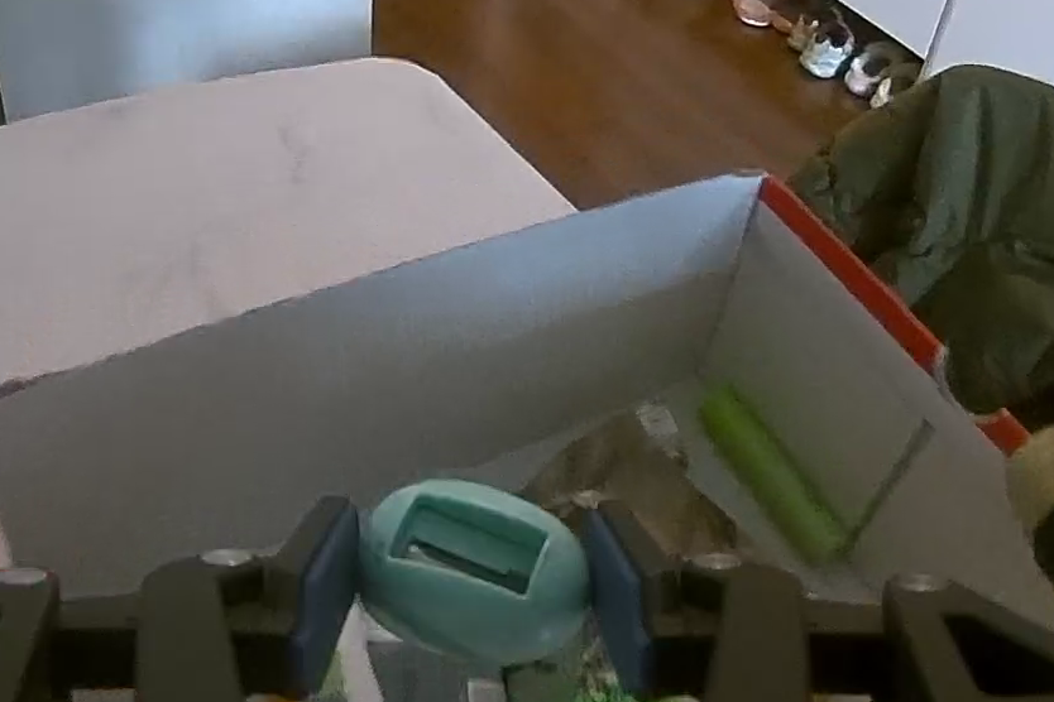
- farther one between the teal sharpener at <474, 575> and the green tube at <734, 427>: green tube
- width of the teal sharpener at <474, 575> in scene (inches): 1.4
